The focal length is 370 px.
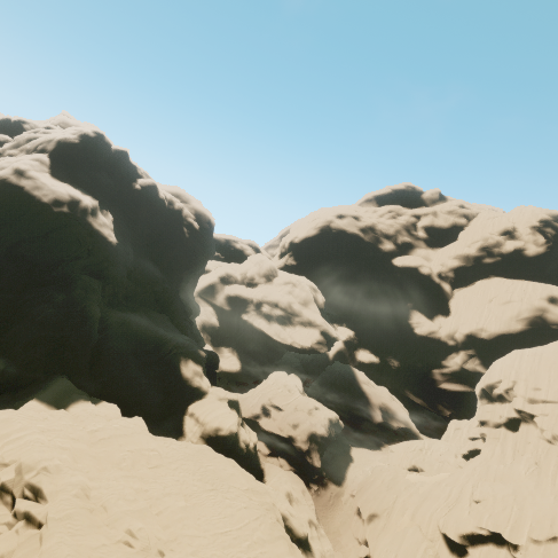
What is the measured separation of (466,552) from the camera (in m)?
38.1

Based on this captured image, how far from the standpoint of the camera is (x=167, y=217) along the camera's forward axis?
60.6 m

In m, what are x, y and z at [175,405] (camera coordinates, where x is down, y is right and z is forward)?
(14.55, -12.25, 43.27)

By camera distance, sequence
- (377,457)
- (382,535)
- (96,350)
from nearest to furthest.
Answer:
1. (96,350)
2. (382,535)
3. (377,457)

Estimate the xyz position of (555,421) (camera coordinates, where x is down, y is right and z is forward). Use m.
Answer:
(16.74, 32.79, 47.69)

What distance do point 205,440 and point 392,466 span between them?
32.3 metres

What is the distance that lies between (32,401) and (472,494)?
43.8 metres

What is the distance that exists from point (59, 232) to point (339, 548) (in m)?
47.0

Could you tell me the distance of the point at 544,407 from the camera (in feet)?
164

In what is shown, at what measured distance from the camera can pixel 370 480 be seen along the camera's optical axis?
53.1m

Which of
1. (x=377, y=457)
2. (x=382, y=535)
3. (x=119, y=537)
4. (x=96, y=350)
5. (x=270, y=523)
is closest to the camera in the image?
(x=119, y=537)

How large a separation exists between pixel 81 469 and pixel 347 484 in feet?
142

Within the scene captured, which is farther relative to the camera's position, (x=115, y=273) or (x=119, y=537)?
(x=115, y=273)

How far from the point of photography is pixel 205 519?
25.3 m

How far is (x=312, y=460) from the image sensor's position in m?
55.1

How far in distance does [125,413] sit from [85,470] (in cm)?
1706

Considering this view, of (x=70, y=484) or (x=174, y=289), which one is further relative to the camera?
(x=174, y=289)

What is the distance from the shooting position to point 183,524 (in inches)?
941

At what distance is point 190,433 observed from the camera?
39937 millimetres

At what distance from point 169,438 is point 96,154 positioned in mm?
40554

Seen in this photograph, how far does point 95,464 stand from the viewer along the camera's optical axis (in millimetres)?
24828

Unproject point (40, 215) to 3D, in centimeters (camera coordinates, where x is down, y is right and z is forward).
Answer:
(-673, -2533, 3677)

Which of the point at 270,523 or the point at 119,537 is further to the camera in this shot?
the point at 270,523
